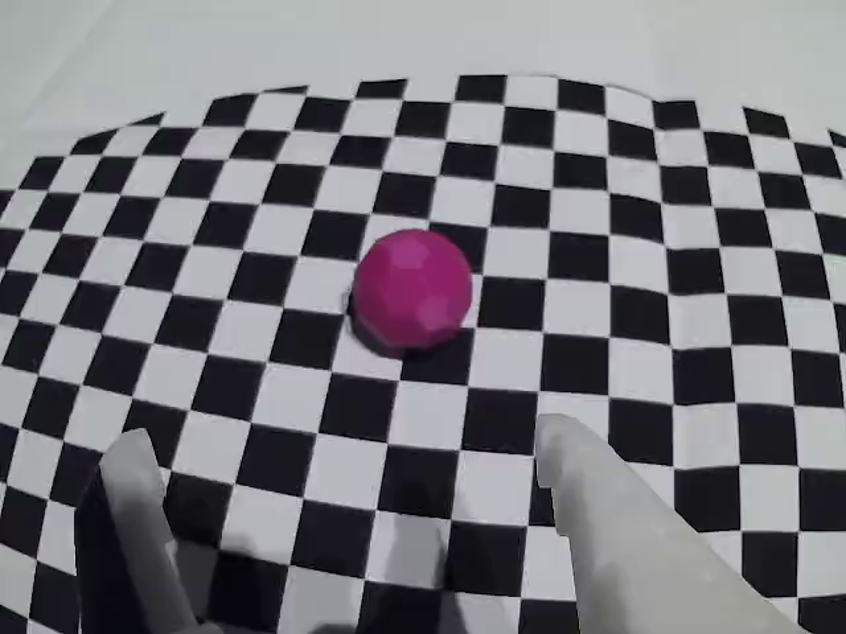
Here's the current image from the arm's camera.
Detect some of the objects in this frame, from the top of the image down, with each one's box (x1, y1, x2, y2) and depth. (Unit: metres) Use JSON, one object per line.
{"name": "black white checkered cloth", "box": [0, 77, 846, 634], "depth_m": 0.232}
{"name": "magenta ball", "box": [353, 230, 472, 349], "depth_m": 0.191}

